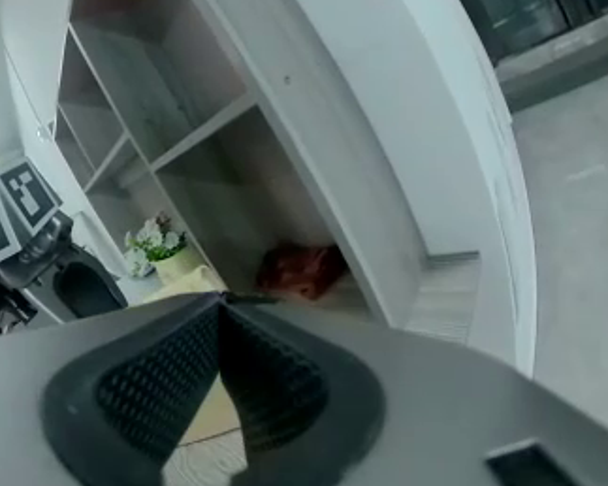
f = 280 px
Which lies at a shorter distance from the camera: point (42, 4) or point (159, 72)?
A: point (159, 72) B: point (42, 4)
A

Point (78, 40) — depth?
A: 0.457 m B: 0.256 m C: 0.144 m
B

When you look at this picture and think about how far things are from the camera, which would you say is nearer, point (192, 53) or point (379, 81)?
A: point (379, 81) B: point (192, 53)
A

